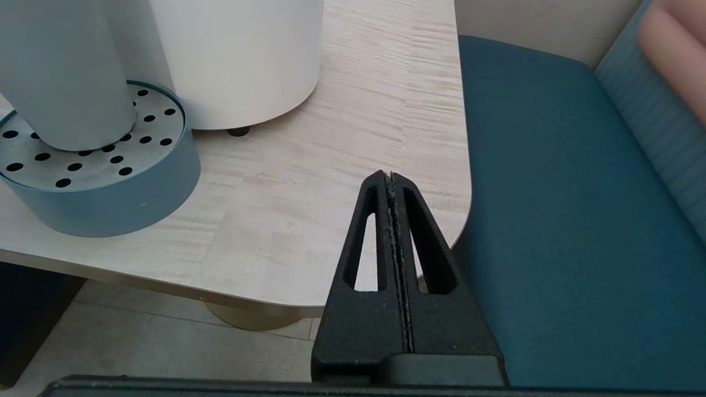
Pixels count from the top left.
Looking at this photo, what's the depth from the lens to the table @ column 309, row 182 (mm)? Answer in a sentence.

The table @ column 309, row 182 is at a depth of 289 mm.

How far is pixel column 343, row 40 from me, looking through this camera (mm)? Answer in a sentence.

The distance between the lens and pixel column 343, row 40 is 457 mm.

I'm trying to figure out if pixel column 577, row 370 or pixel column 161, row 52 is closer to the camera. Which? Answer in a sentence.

When pixel column 577, row 370 and pixel column 161, row 52 are compared by distance to the camera, the closer is pixel column 161, row 52.

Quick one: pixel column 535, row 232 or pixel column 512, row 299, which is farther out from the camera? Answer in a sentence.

Of pixel column 512, row 299 and pixel column 535, row 232, the more distant from the viewpoint is pixel column 535, row 232.

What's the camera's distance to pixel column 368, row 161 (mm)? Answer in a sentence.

The camera is separated from pixel column 368, row 161 by 315 mm.

